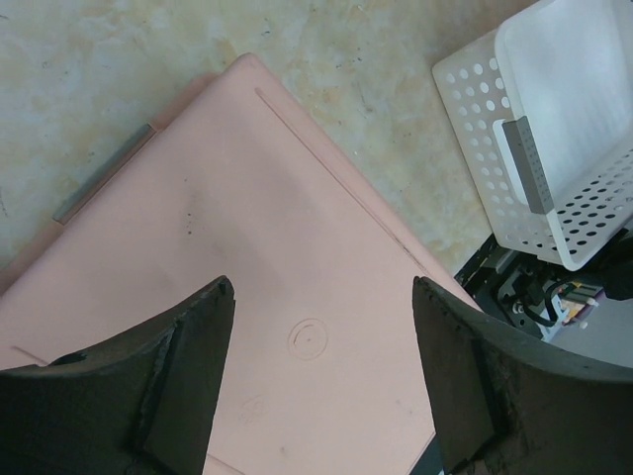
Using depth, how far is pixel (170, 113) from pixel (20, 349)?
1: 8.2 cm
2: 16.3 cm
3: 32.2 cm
2
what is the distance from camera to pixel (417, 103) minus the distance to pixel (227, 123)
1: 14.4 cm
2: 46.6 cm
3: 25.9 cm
1
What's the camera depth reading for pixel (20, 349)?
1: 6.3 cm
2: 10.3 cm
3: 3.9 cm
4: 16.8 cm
4
